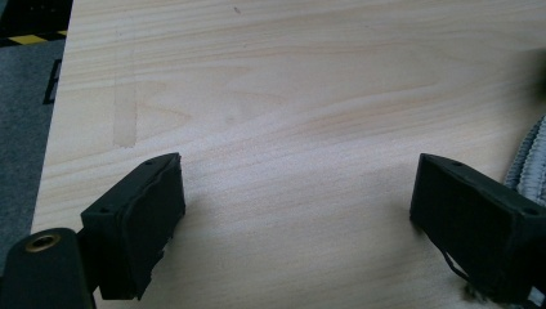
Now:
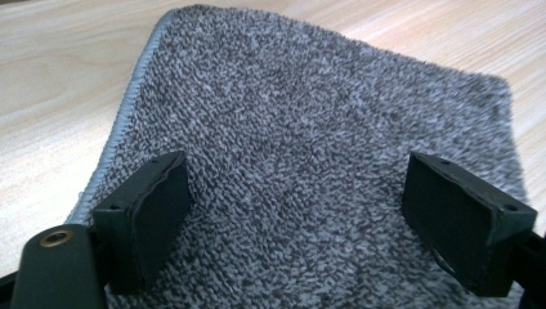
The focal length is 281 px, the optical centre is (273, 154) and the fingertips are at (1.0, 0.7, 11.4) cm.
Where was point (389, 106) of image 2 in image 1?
out of view
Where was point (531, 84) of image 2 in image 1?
out of view
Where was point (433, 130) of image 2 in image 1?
out of view
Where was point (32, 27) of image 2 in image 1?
[389, 16]
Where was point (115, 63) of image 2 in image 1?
[480, 63]
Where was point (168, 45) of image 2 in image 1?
out of view
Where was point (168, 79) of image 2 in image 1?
out of view
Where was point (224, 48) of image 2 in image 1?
out of view
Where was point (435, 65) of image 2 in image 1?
out of view
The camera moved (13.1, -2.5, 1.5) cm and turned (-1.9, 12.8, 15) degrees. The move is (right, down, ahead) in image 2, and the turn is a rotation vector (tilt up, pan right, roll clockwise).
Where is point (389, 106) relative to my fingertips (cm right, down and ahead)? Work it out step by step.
Same point in image 1: out of view, so can't triangulate
Estimated depth ~ 11.6 cm
Right of the camera = (x - centre x) * depth / focal length = (389 - 273) * 11.6 / 281 = 4.8 cm
Down from the camera = (y - centre y) * depth / focal length = (106 - 154) * 11.6 / 281 = -2.0 cm
From the fingertips = (right, down, depth) - fingertips = (4.8, -2.0, 11.6) - (1.0, 0.7, 11.4) = (3.8, -2.7, 0.2) cm
Would the fingertips close on that exact spot? no
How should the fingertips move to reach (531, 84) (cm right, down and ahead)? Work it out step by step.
Same point in image 1: out of view, so can't triangulate
Estimated depth ~ 14.8 cm
Right of the camera ~ 13.8 cm
Down from the camera ~ -3.8 cm
From the fingertips = (right, down, depth) - fingertips = (13.8, -3.8, 14.8) - (1.0, 0.7, 11.4) = (12.8, -4.5, 3.4) cm
Would the fingertips close on that exact spot? no
